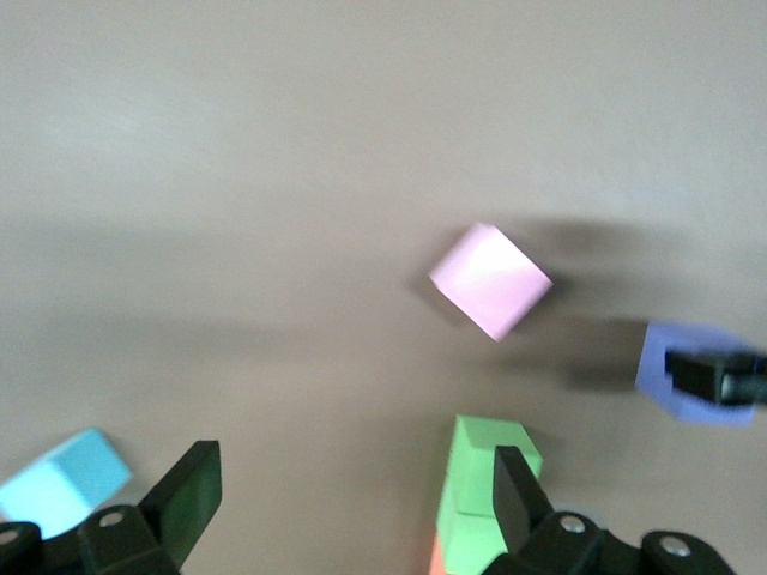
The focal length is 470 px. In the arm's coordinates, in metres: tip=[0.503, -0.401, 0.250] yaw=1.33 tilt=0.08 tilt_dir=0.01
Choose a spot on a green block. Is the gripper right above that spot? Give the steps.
Green block: pixel (477, 436)
Going straight down, the gripper lands at: (370, 316)
Gap right in the picture ≈ 0.091 m
Gap up in the picture ≈ -0.102 m
Picture right, in the arm's axes = (cos(yaw), sin(yaw)) = (cos(1.33), sin(1.33)) = (0.238, 0.971)
Picture up, in the arm's axes = (-sin(yaw), cos(yaw)) = (-0.971, 0.238)
Move = gap right * picture right + gap up * picture up = 0.091 * (0.238, 0.971) + (-0.102) * (-0.971, 0.238) = (0.121, 0.064) m
Goal = tip + move = (0.503, -0.401) + (0.121, 0.064) = (0.624, -0.337) m
Distance to move = sqrt(0.121^2 + 0.064^2) = 0.137 m
Lined up (within 0.02 m)? 0.137 >= 0.02, so no
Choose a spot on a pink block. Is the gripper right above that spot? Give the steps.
Pink block: pixel (485, 276)
Going straight down, the gripper lands at: (370, 316)
Gap right in the picture ≈ 0.090 m
Gap up in the picture ≈ 0.042 m
Picture right, in the arm's axes = (cos(yaw), sin(yaw)) = (cos(1.33), sin(1.33)) = (0.238, 0.971)
Picture up, in the arm's axes = (-sin(yaw), cos(yaw)) = (-0.971, 0.238)
Move = gap right * picture right + gap up * picture up = 0.090 * (0.238, 0.971) + 0.042 * (-0.971, 0.238) = (-0.019, 0.097) m
Goal = tip + move = (0.503, -0.401) + (-0.019, 0.097) = (0.484, -0.304) m
Distance to move = sqrt((-0.019)^2 + 0.097^2) = 0.099 m
Lined up (within 0.02 m)? 0.099 >= 0.02, so no
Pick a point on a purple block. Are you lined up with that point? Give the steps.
Purple block: pixel (680, 407)
Going straight down, the gripper lands at: (370, 316)
Gap right in the picture ≈ 0.248 m
Gap up in the picture ≈ -0.069 m
Picture right, in the arm's axes = (cos(yaw), sin(yaw)) = (cos(1.33), sin(1.33)) = (0.238, 0.971)
Picture up, in the arm's axes = (-sin(yaw), cos(yaw)) = (-0.971, 0.238)
Move = gap right * picture right + gap up * picture up = 0.248 * (0.238, 0.971) + (-0.069) * (-0.971, 0.238) = (0.126, 0.224) m
Goal = tip + move = (0.503, -0.401) + (0.126, 0.224) = (0.629, -0.177) m
Distance to move = sqrt(0.126^2 + 0.224^2) = 0.257 m
Lined up (within 0.02 m)? 0.257 >= 0.02, so no
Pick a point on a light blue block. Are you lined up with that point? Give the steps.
Light blue block: pixel (60, 490)
Going straight down, the gripper lands at: (370, 316)
Gap right in the picture ≈ -0.254 m
Gap up in the picture ≈ -0.125 m
Picture right, in the arm's axes = (cos(yaw), sin(yaw)) = (cos(1.33), sin(1.33)) = (0.238, 0.971)
Picture up, in the arm's axes = (-sin(yaw), cos(yaw)) = (-0.971, 0.238)
Move = gap right * picture right + gap up * picture up = -0.254 * (0.238, 0.971) + (-0.125) * (-0.971, 0.238) = (0.061, -0.276) m
Goal = tip + move = (0.503, -0.401) + (0.061, -0.276) = (0.564, -0.677) m
Distance to move = sqrt(0.061^2 + (-0.276)^2) = 0.283 m
Lined up (within 0.02 m)? 0.283 >= 0.02, so no
